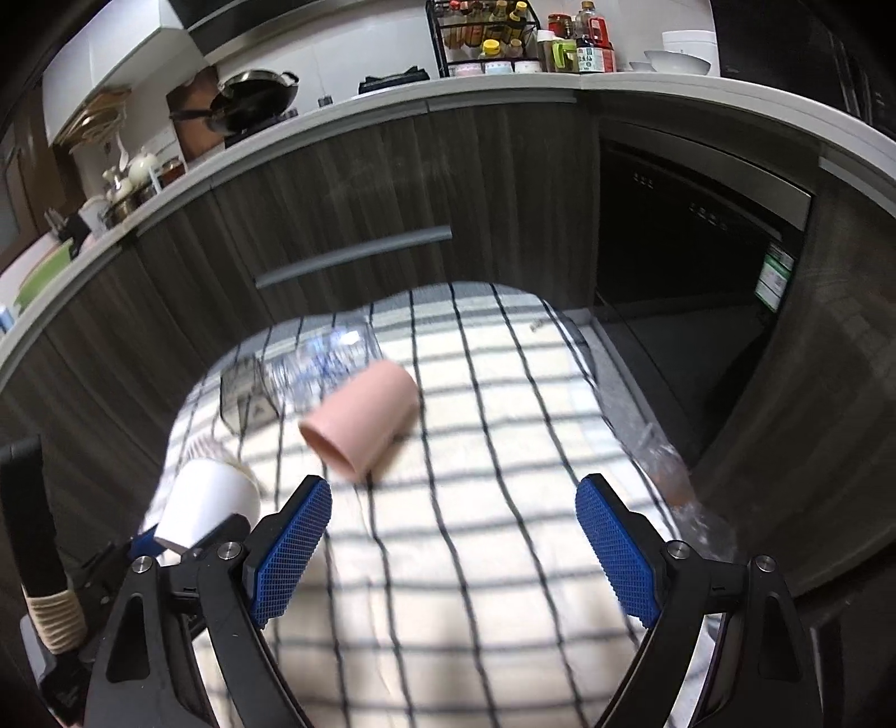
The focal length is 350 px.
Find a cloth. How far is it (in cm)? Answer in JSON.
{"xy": [455, 595], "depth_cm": 22.4}
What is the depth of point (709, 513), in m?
0.445
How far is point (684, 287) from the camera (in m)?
0.515
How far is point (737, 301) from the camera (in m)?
0.376
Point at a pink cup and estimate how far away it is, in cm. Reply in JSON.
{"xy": [356, 423], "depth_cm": 28.0}
